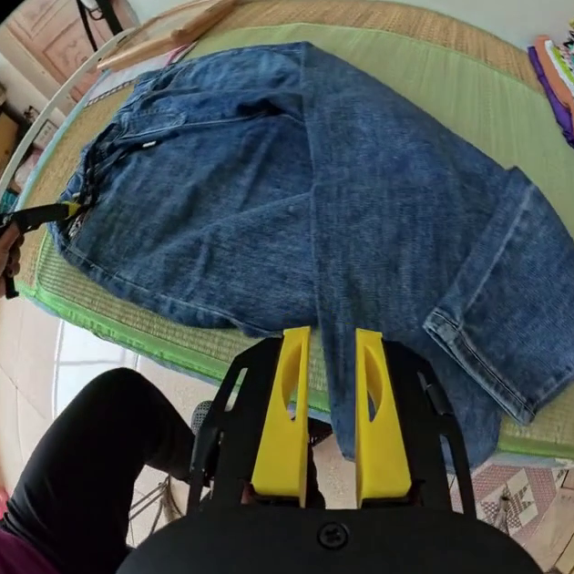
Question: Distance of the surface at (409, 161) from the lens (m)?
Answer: 0.261 metres

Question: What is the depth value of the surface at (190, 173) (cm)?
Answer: 35.0 centimetres

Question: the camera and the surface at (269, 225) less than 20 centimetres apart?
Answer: No

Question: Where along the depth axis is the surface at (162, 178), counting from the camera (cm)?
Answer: 35.8 centimetres

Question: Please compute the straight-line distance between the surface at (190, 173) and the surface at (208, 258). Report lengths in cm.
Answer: 14.7 centimetres

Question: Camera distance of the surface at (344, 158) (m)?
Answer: 0.291 metres

